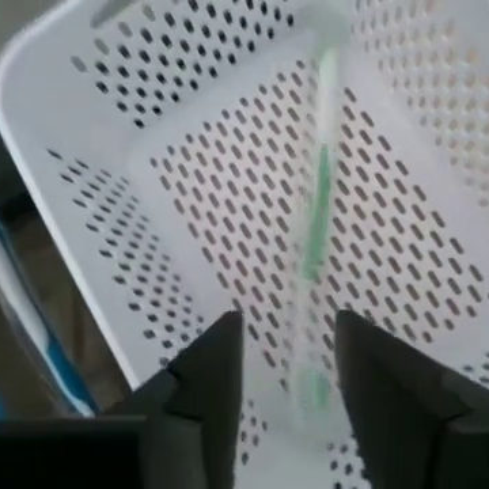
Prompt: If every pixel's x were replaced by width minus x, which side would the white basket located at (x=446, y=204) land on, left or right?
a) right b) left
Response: b)

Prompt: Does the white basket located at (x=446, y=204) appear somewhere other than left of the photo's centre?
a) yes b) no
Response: a)

